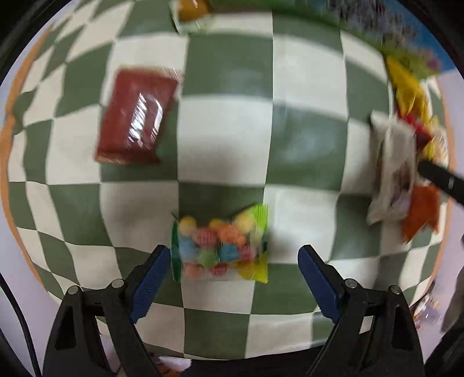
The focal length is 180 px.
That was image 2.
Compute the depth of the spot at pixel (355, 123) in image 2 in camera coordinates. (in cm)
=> 11.2cm
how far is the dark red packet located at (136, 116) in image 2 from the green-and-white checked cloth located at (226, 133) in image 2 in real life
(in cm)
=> 6.6cm
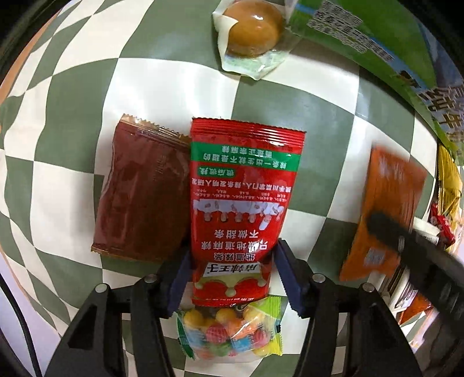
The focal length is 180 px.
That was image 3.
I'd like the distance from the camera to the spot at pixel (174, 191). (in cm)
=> 10.3cm
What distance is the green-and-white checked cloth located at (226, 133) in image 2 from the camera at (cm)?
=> 11.6cm
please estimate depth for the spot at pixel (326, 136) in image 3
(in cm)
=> 10.8cm
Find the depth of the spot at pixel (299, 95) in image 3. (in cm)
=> 10.0cm
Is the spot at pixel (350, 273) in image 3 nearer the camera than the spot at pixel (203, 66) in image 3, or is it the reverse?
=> the spot at pixel (203, 66) in image 3
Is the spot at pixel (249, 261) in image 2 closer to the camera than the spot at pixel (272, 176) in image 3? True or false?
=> false
